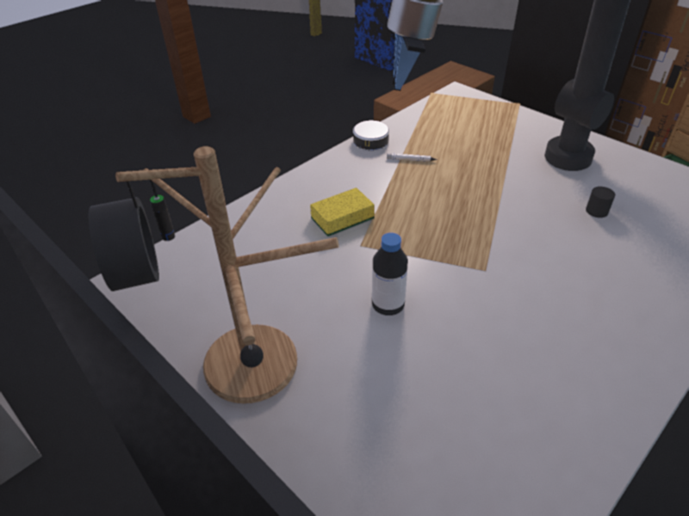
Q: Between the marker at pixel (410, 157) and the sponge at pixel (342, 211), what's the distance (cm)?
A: 27.4
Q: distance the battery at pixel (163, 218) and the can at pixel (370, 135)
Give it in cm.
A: 66.1
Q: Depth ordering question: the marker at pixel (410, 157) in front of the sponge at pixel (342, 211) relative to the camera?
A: no
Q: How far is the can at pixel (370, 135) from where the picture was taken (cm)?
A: 127.0
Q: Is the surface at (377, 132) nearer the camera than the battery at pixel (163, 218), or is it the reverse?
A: battery at pixel (163, 218)
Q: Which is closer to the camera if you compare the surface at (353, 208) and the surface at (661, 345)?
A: surface at (661, 345)
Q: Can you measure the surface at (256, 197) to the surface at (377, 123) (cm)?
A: 64.6
